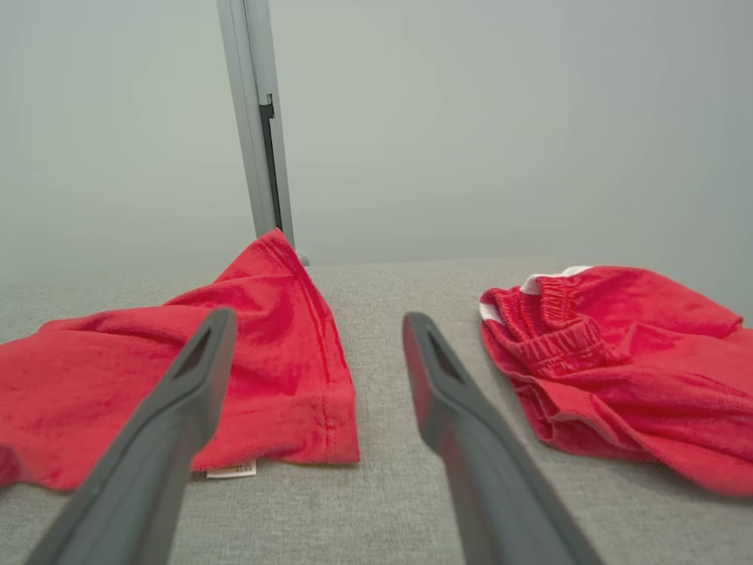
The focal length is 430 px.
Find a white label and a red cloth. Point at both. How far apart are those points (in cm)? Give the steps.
White label: at (246, 468), depth ≈ 22.1 cm
Red cloth: at (649, 381), depth ≈ 20.6 cm
Difference in the image plane ≈ 20.6 cm
Depth difference = 22.1 - 20.6 = 1.5 cm
Straight-line distance = sqrt(difference in the image plane^2 + depth difference^2) = sqrt(20.6^2 + 1.5^2) = 20.7 cm
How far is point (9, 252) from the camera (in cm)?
77.8
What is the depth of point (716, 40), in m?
0.532
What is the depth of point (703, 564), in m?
0.172
